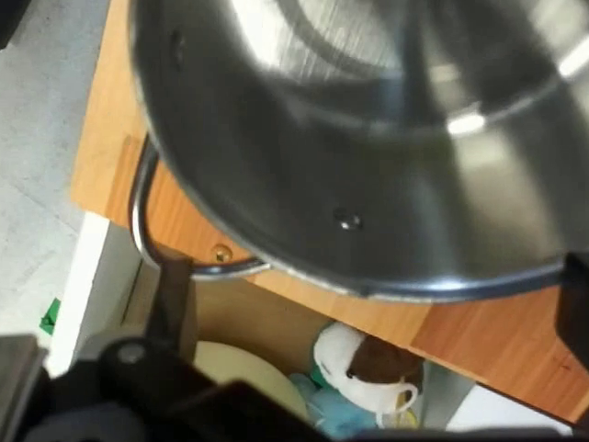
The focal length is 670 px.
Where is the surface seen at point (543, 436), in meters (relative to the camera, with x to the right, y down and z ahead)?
(0.035, 0.031, 0.097)

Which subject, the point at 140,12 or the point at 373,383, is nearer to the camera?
the point at 140,12

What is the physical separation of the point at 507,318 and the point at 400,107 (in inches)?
3.78

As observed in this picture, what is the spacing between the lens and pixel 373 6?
195 mm

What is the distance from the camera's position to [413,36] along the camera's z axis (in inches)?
7.85

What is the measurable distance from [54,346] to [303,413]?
144 millimetres

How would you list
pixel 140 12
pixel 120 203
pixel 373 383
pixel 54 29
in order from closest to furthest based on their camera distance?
1. pixel 140 12
2. pixel 120 203
3. pixel 373 383
4. pixel 54 29

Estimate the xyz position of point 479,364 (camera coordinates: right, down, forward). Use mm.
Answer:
(71, 55, 263)

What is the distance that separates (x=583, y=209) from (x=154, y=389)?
0.436 feet

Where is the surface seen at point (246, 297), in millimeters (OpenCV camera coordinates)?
(-28, 44, 386)

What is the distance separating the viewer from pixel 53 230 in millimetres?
1001

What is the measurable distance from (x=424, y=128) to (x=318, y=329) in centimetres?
20.9

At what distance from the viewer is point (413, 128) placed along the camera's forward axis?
208 mm

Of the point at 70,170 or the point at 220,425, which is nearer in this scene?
the point at 220,425

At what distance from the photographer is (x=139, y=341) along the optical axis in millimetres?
116

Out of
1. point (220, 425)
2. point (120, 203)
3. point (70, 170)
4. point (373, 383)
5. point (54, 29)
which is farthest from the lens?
point (70, 170)

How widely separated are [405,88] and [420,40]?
1.5 centimetres

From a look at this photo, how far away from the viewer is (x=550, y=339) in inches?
9.93

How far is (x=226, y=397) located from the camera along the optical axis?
93mm

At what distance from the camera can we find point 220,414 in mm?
90

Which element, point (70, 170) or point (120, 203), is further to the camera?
point (70, 170)

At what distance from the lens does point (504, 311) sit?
25.2cm

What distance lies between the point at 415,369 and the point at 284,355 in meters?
0.14
